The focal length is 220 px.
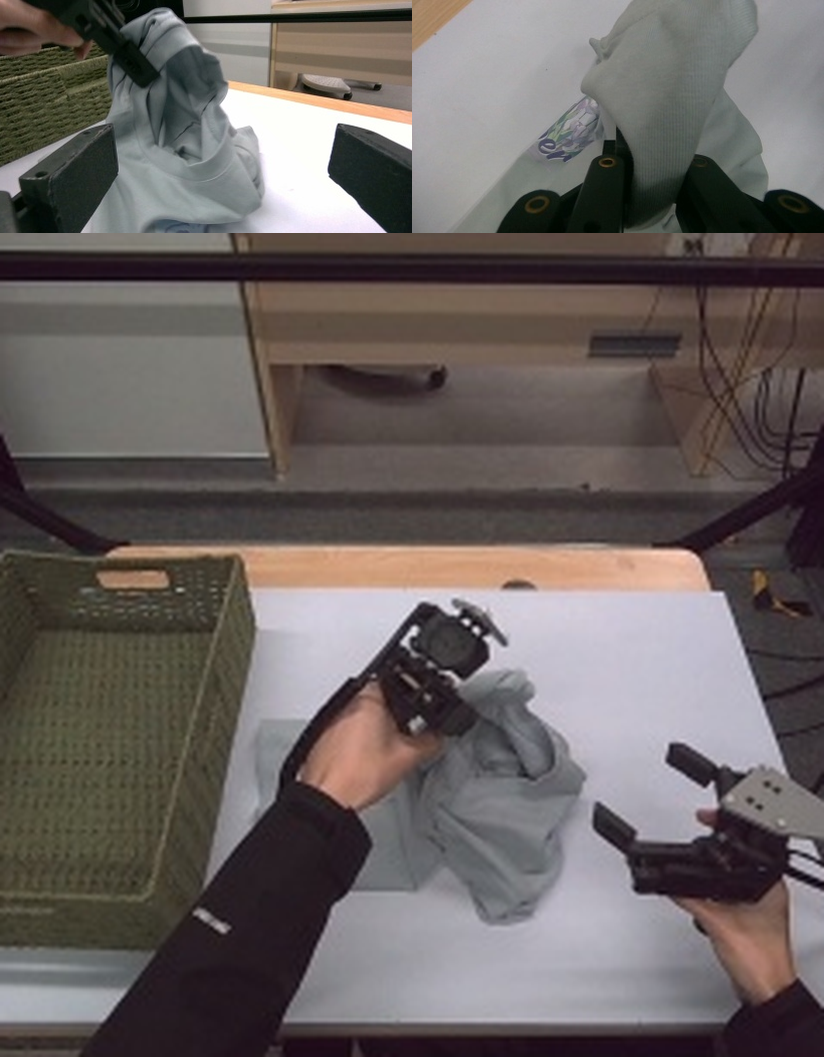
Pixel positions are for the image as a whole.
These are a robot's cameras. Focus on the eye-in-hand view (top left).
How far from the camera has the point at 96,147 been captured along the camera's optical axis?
0.076 meters

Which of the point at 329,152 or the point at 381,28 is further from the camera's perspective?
the point at 381,28

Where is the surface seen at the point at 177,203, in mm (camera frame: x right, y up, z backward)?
(-24, -73, -183)

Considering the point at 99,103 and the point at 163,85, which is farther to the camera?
the point at 99,103

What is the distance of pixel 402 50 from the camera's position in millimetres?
1108

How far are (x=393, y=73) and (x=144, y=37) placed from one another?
4.730 feet

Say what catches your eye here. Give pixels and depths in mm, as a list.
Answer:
- wicker basket [41,108]: 347 mm
- shirt [182,161]: 194 mm

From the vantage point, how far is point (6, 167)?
0.322 metres

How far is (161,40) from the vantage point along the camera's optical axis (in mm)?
196

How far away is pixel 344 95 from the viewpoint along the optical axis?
5.697 feet

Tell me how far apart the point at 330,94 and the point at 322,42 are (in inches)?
26.37

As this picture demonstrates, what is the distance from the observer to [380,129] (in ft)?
1.068

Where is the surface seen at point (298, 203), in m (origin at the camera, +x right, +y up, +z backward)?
(0.095, -0.090, -0.227)

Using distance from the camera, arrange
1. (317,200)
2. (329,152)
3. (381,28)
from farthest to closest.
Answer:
(381,28) → (329,152) → (317,200)

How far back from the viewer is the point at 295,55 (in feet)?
4.631

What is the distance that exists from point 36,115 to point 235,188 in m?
0.342

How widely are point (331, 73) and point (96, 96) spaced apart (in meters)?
1.370

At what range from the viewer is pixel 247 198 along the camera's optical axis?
0.610 ft
